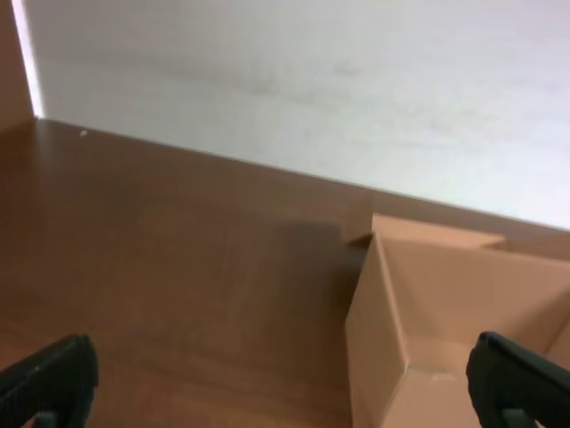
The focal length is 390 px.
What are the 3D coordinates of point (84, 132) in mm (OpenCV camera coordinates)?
(-346, -141, 669)

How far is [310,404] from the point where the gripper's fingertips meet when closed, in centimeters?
20.7

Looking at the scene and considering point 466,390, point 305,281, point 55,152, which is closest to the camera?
point 466,390

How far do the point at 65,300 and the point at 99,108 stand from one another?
44.7cm

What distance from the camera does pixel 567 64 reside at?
491 millimetres

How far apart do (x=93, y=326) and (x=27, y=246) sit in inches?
5.47

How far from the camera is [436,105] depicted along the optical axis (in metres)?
0.55

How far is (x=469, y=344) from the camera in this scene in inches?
13.35

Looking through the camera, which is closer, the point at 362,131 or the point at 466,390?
the point at 466,390

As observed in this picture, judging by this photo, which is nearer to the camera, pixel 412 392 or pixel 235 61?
pixel 412 392

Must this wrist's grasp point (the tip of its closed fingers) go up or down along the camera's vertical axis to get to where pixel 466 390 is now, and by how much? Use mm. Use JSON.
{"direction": "down", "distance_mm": 56}

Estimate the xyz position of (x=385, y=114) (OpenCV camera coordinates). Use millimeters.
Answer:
(150, -148, 573)

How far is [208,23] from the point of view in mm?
567

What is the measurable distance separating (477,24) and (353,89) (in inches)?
7.02

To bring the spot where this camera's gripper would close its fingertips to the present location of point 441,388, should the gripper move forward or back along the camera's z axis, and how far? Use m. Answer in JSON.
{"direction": "forward", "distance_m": 0.098}

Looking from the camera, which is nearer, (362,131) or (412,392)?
(412,392)

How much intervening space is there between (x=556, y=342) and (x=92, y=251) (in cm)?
43.9

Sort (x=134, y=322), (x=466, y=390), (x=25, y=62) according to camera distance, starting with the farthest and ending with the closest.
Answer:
(x=25, y=62) → (x=134, y=322) → (x=466, y=390)

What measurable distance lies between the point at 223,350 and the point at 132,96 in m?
0.50

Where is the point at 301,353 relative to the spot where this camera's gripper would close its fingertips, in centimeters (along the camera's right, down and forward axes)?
(1.3, 8.0, 21.9)

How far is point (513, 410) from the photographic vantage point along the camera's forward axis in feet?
0.27

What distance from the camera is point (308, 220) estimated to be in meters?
0.50

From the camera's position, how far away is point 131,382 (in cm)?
27.1

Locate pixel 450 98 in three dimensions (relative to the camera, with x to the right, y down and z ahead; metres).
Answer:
(0.235, -0.164, 0.541)

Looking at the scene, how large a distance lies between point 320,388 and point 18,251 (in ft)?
1.03

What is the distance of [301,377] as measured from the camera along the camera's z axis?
0.29 m

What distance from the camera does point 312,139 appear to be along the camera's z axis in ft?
2.02
